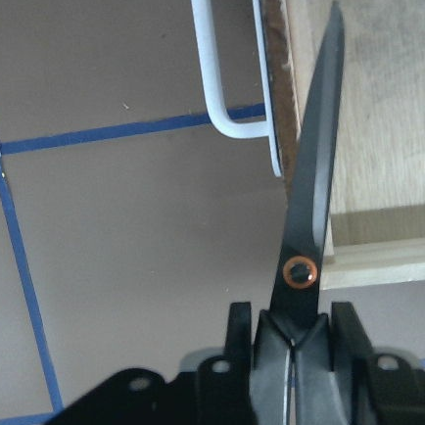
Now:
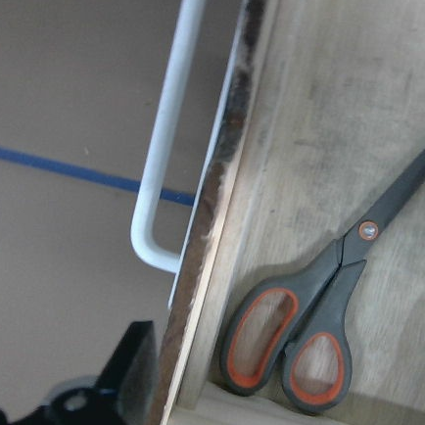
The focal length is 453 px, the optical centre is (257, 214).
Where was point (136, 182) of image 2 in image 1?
[184, 115]
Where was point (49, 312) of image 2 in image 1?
[151, 269]
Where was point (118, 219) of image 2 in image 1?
[179, 159]
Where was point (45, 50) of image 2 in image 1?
[52, 29]
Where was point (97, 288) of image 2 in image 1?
[185, 230]
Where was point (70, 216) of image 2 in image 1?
[136, 173]
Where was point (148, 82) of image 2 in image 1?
[157, 20]
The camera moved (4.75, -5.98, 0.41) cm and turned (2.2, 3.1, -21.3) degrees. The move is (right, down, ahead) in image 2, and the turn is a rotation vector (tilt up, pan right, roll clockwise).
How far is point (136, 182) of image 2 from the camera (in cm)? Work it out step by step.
In image 1: (184, 115)
Lens distortion: small
Without the rotation = (184, 115) rotated by (-2.2, -3.1, 21.3) degrees = (198, 108)
Shift in y = 108 - 182 = -74 px
Pixels from centre = 108 - 214 = -106 px
Depth = (focal length * move down - pixels from centre * move ahead) / shift = (453 * (-5.98) - (-106) * 0.41) / (-74) = (-2708.94 - (-43.46)) / (-74) = -2665.48 / (-74) = 36.0 cm
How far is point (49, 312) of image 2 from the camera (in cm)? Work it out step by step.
In image 1: (151, 269)
Lens distortion: small
Without the rotation = (151, 269) rotated by (-2.2, -3.1, 21.3) degrees = (109, 240)
Shift in y = 240 - 312 = -72 px
Pixels from centre = 240 - 214 = 26 px
Depth = (focal length * move down - pixels from centre * move ahead) / shift = (453 * (-5.98) - 26 * 0.41) / (-72) = (-2708.94 - 10.66) / (-72) = -2719.6 / (-72) = 37.8 cm
